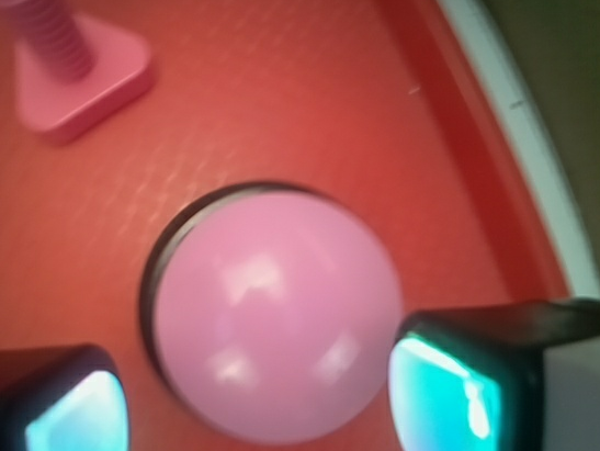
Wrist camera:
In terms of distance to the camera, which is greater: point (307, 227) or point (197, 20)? Point (197, 20).
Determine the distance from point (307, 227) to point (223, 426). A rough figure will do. 2 inches.
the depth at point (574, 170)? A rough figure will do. 7 inches.
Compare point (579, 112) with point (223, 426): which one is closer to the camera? Point (223, 426).
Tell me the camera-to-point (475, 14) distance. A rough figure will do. 7 inches.
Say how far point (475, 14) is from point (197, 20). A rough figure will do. 5 inches.
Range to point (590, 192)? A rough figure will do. 7 inches.
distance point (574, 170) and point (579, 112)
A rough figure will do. 1 inch.
